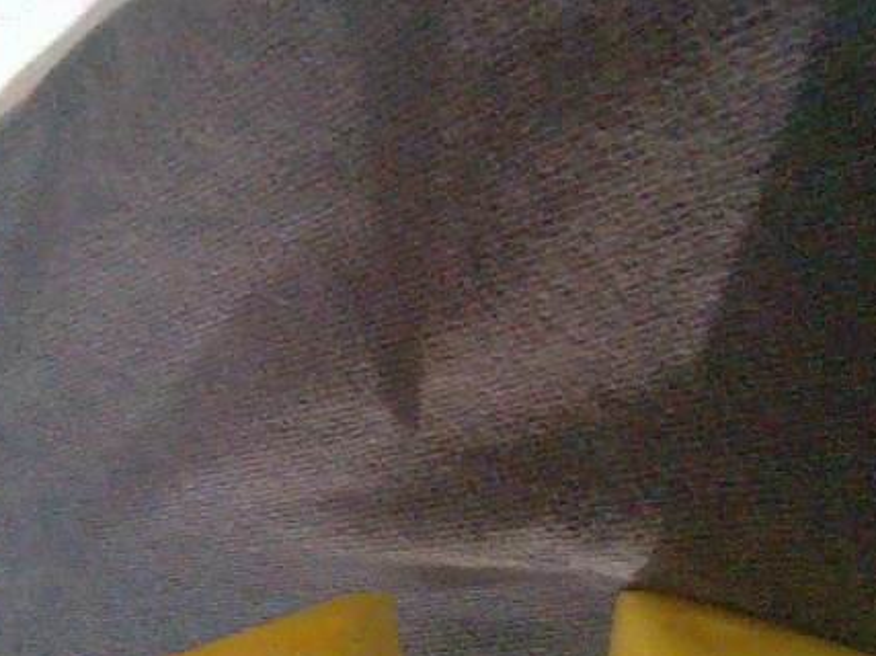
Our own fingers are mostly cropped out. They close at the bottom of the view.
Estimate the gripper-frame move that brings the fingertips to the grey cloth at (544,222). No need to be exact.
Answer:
0 centimeters to the right, then 5 centimeters up, then 0 centimeters forward
